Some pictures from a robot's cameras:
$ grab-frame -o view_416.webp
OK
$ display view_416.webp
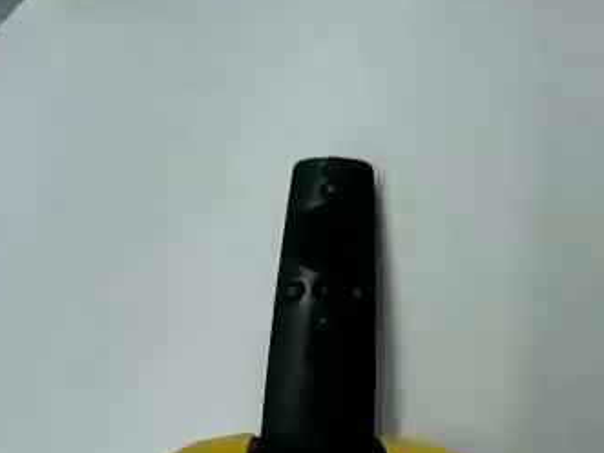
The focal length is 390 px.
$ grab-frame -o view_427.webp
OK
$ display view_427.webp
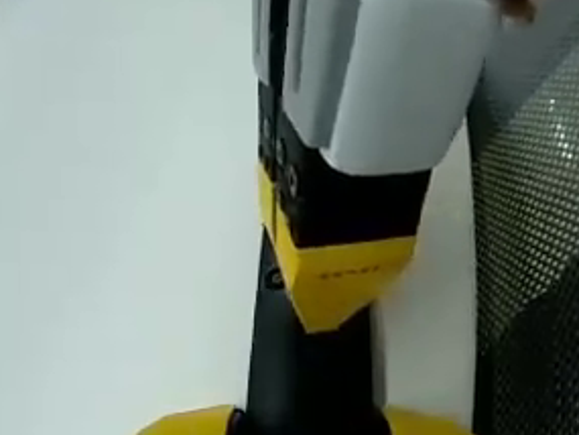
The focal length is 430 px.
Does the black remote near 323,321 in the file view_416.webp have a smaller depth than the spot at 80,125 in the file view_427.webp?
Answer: yes
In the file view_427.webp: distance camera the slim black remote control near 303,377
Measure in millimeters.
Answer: 125
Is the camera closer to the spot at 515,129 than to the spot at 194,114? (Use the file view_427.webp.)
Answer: yes
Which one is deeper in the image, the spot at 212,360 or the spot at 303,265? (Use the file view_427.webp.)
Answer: spot at 212,360
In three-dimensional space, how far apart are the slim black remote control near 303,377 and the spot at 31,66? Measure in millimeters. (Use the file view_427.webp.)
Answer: 300
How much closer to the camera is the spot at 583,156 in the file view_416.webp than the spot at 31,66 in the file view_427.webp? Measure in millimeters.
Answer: 109
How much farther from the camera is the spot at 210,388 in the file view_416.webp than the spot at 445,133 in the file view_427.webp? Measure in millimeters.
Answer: 99
